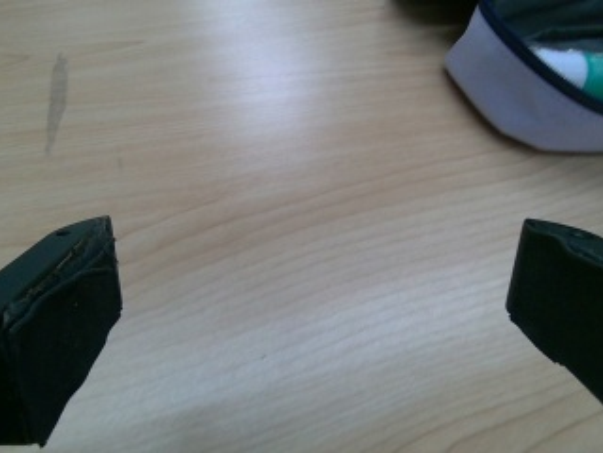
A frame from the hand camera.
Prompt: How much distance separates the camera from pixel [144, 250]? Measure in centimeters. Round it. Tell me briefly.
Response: Pixel [144, 250] lies at roughly 17 cm from the camera.

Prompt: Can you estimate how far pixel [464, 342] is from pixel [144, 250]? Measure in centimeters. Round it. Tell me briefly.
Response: distance from pixel [144, 250] to pixel [464, 342] is roughly 13 cm

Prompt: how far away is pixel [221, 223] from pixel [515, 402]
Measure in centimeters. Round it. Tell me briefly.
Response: The vector from pixel [515, 402] to pixel [221, 223] has a length of 13 cm.

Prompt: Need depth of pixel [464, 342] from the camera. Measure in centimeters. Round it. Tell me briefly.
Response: The camera sees pixel [464, 342] at a depth of 16 cm.

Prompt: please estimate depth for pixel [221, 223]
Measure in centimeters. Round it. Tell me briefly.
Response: Pixel [221, 223] lies at roughly 18 cm from the camera.

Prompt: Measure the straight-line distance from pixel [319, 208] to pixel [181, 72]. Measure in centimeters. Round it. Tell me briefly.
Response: Between pixel [319, 208] and pixel [181, 72], the distance is 13 cm.

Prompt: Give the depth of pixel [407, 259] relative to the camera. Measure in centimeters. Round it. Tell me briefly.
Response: From the viewpoint of this photo, pixel [407, 259] is 18 cm away.

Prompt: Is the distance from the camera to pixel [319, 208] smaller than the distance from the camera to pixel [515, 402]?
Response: No.

